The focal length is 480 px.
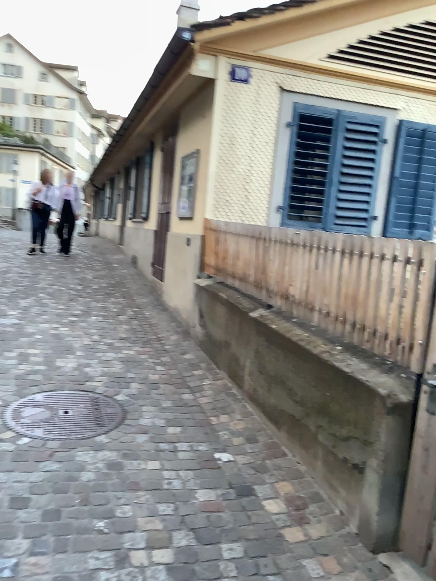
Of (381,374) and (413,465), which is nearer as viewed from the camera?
(413,465)

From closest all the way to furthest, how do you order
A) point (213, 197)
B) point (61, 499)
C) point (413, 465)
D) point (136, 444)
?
point (413, 465), point (61, 499), point (136, 444), point (213, 197)

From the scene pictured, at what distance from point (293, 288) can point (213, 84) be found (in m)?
2.73

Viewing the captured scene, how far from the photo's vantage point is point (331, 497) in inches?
95.1

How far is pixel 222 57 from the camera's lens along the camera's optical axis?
15.9 ft

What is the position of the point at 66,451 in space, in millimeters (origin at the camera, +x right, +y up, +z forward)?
(-810, -898, 2588)

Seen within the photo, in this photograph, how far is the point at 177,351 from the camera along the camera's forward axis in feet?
14.9

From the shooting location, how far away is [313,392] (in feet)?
8.73

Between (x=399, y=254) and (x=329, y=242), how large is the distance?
607 millimetres

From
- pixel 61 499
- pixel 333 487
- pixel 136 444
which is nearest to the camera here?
pixel 61 499

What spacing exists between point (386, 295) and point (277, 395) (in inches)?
44.8

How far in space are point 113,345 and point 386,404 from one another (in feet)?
9.82

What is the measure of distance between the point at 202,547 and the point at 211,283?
282 centimetres

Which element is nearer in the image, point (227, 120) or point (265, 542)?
point (265, 542)

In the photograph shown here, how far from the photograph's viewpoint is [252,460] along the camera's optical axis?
2.72 m

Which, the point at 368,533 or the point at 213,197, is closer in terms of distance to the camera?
the point at 368,533

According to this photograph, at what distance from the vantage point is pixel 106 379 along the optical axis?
370cm

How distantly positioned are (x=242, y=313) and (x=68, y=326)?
2077 mm

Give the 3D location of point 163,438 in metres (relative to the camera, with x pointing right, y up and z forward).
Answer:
(-0.32, -0.92, 2.88)

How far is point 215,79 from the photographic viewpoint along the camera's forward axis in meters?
4.90

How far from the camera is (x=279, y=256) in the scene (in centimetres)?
335

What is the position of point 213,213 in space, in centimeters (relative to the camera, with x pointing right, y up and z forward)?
(-4, 72, 489)

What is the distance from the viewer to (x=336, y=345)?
8.65 ft
